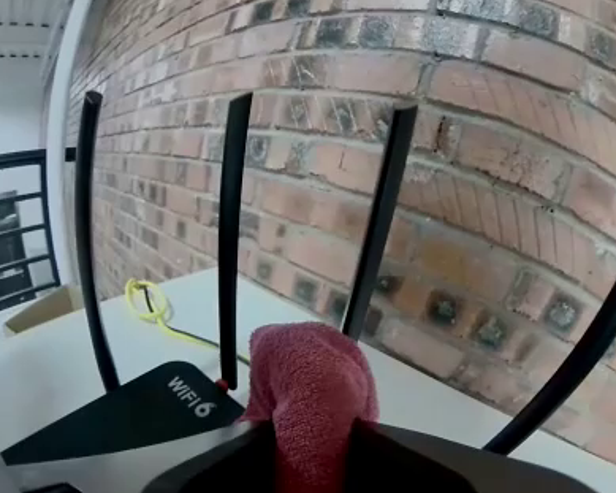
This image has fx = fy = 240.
Prompt: Distance from camera: which is greater, the point at (352, 183) or the small red terry cloth seen at (309, 371)?
Response: The point at (352, 183).

Prompt: How far away from the viewer does the point at (471, 414) sit? A rough figure will do. Spell it out.
Response: Eight inches.

Prompt: Which would the camera see as farther away: the point at (491, 145) or the point at (186, 325)?
Response: The point at (186, 325).

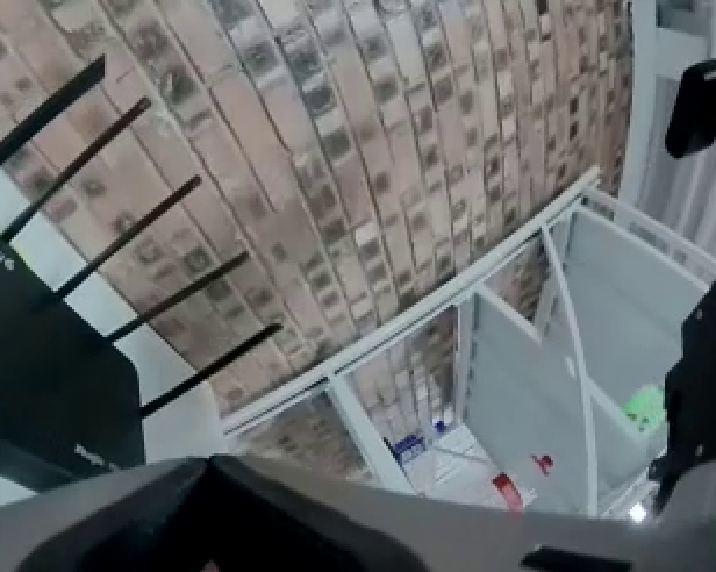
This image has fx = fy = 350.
Prompt: Distance from camera: which is greater, the point at (524, 187) or the point at (84, 363)?
Response: The point at (524, 187).

Prompt: How far away from the viewer does the point at (182, 431) sit? A rough figure will do. Spell it out.
Response: Nineteen inches.

Prompt: Which would the camera see as farther away: the point at (301, 245) or the point at (196, 115)?
Response: The point at (301, 245).

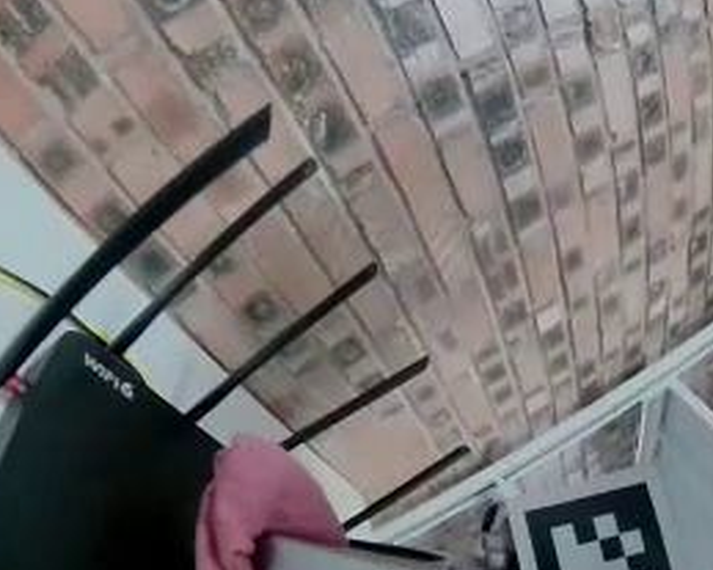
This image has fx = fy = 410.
Prompt: Distance from camera: which is greater, the point at (463, 450) or the point at (472, 117)?
Response: The point at (472, 117).

Prompt: How far away from the viewer does the router seen at (83, 502) sit? A rough figure will do. Spell it out.
Response: Six inches.

Prompt: Which would the camera see as farther away: the point at (532, 210) or the cloth seen at (249, 527)?
Response: The point at (532, 210).

